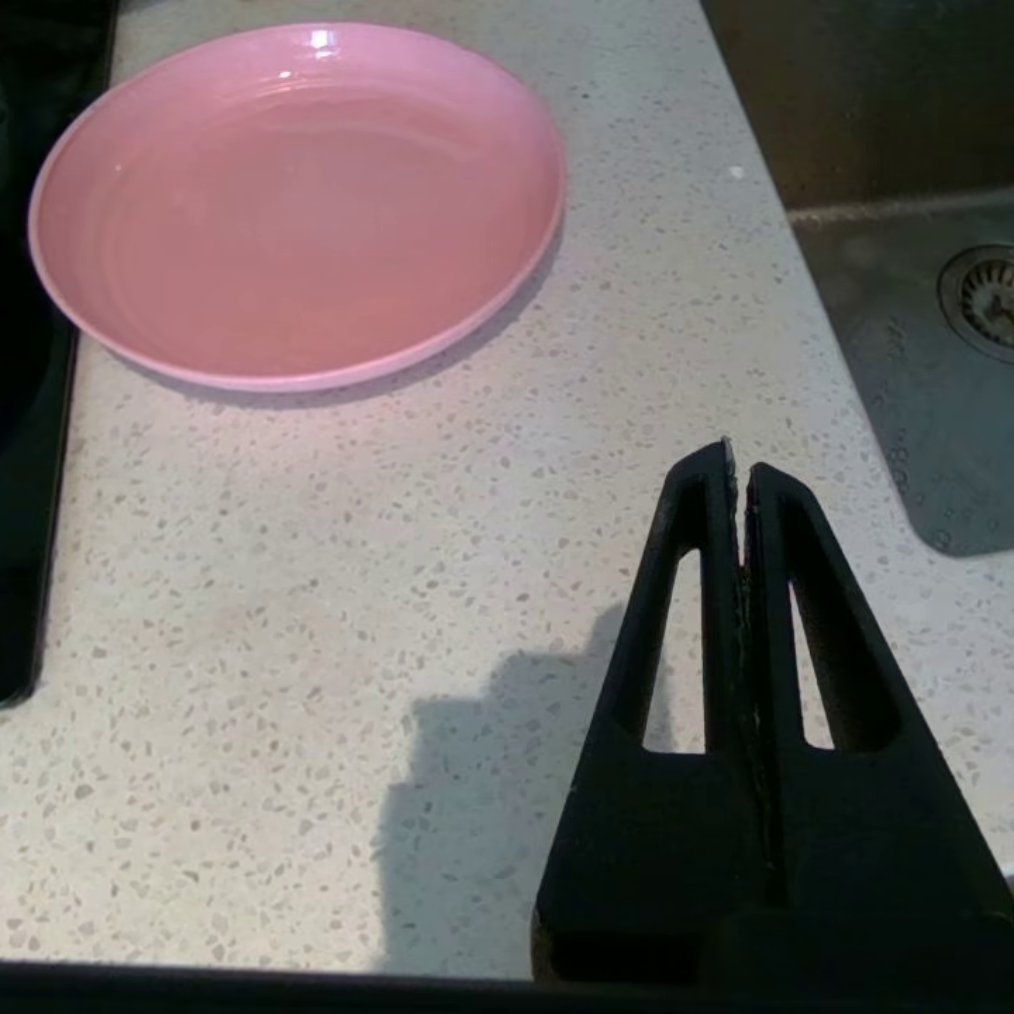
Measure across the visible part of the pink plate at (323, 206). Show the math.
Physical size ≈ 19.4 cm
Endpoints: (28, 239), (567, 179)
Apparent size = √((567 − 28)² + (239 − 179)²) = 542 px
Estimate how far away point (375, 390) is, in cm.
33.3
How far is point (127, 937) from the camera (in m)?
0.244
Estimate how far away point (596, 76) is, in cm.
43.3
